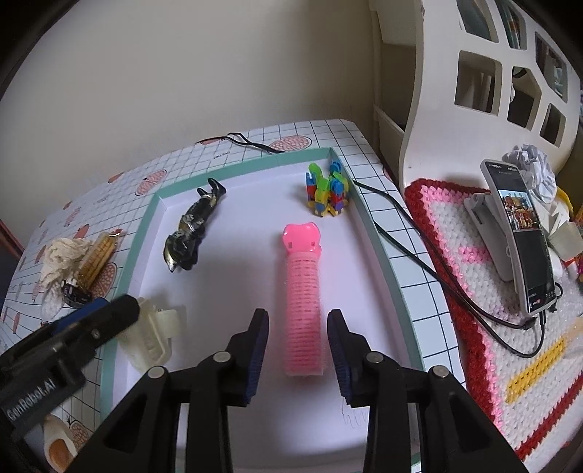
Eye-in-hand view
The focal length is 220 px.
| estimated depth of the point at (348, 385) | 0.07 meters |
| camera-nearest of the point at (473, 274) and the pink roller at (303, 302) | The pink roller at (303, 302) |
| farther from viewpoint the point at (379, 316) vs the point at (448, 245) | The point at (448, 245) |
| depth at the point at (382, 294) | 0.15 meters |
